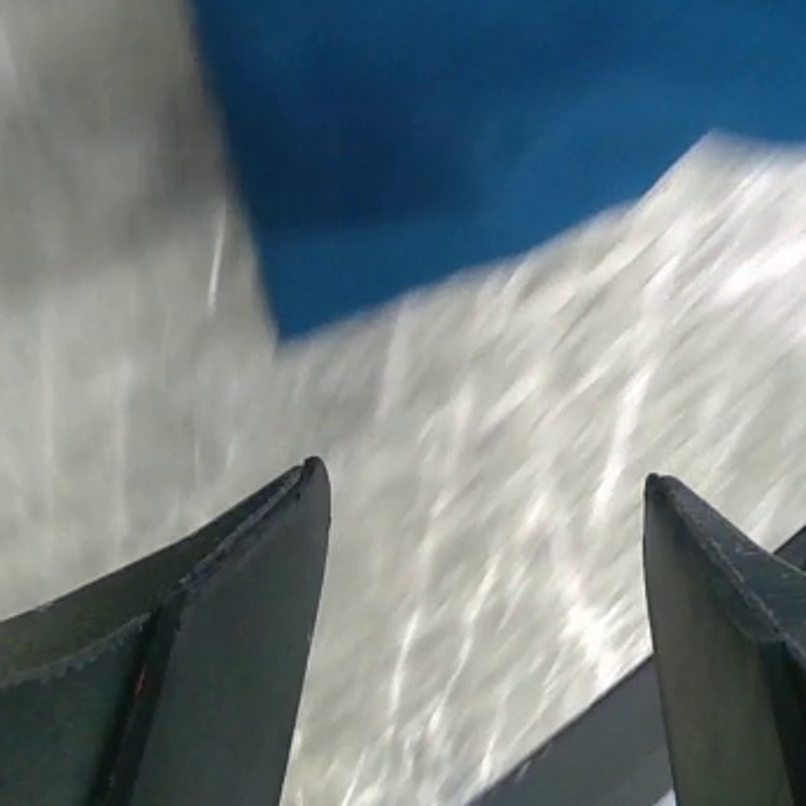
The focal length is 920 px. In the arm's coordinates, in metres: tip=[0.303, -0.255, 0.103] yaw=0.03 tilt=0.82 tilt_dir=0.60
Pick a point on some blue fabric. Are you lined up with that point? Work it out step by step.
Blue fabric: pixel (474, 26)
Spot straight below the gripper: (233, 320)
Gap right in the image ≈ 0.055 m
Gap up in the image ≈ 0.061 m
Image right, in the arm's axes = (cos(yaw), sin(yaw)) = (cos(0.03), sin(0.03)) = (1.000, 0.030)
Image up, in the arm's axes = (-sin(yaw), cos(yaw)) = (-0.030, 1.000)
Move = gap right × image right + gap up × image up = 0.055 × (1.000, 0.030) + 0.061 × (-0.030, 1.000) = (0.053, 0.063) m
Goal = tip + move = (0.303, -0.255) + (0.053, 0.063) = (0.356, -0.192) m
Length of the move = √(0.053² + 0.063²) = 0.082 m
Lined up (within 0.02 m)? 0.082 ≥ 0.02, so no
